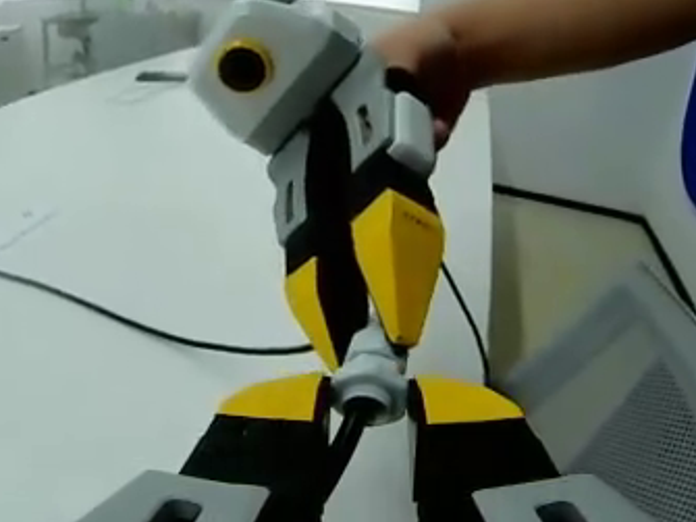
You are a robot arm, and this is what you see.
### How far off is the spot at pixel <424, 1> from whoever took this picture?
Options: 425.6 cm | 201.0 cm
201.0 cm

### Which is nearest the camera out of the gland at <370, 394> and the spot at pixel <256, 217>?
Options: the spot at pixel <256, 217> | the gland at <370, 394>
the gland at <370, 394>

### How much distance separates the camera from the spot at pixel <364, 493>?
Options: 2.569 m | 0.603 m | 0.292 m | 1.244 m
0.292 m

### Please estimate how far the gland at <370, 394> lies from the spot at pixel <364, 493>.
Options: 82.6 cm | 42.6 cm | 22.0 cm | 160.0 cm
22.0 cm

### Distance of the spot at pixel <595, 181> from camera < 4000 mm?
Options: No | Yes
Yes

